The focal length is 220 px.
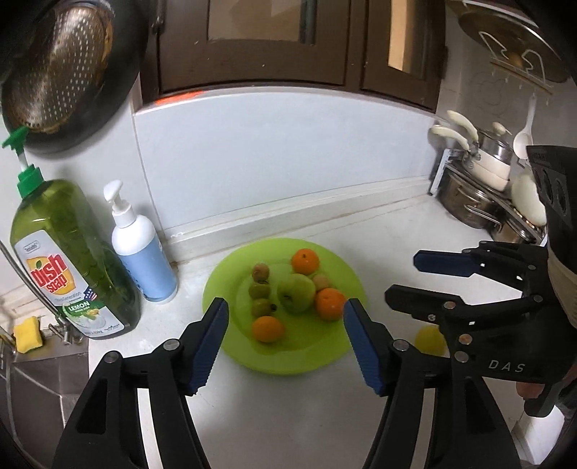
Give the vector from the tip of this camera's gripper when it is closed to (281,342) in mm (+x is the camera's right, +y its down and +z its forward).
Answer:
(-6, 84, 124)

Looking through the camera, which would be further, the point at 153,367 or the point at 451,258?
the point at 451,258

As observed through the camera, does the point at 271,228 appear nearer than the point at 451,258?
No

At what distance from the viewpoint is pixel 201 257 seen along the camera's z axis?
1.186 feet

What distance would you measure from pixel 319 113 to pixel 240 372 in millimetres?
383

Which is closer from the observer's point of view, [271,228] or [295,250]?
[295,250]

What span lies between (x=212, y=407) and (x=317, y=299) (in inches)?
7.34

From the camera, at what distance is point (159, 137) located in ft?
0.742

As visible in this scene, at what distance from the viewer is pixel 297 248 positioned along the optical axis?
363mm

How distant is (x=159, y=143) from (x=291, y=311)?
28.1 centimetres

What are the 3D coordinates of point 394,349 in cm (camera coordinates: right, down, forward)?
(4.1, 4.0, 7.1)

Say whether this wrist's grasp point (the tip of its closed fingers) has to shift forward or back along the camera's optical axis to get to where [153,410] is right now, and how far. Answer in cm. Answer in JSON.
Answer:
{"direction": "back", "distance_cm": 8.8}

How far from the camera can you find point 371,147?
0.397 metres

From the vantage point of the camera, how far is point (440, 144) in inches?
19.45

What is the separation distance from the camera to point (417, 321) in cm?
28.0

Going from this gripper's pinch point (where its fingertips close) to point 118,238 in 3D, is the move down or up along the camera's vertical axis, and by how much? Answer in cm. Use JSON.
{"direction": "up", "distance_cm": 4.3}

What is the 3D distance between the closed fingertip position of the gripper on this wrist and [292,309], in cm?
15.0

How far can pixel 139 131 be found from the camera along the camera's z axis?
0.206m

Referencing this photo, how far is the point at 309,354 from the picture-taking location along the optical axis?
0.235 meters

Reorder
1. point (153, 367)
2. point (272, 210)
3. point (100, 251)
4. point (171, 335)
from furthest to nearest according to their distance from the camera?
point (272, 210), point (171, 335), point (100, 251), point (153, 367)

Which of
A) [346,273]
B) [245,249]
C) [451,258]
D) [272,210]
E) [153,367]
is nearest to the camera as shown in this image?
[153,367]

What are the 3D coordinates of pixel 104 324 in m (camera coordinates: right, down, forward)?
(-0.237, 0.103, 0.202)

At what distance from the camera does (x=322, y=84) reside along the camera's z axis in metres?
0.333

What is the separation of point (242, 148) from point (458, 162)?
24.31 inches

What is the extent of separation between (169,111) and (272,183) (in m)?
0.201

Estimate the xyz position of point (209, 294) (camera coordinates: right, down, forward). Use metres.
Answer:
(-0.105, 0.067, 0.286)

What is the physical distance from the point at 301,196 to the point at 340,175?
0.305 ft
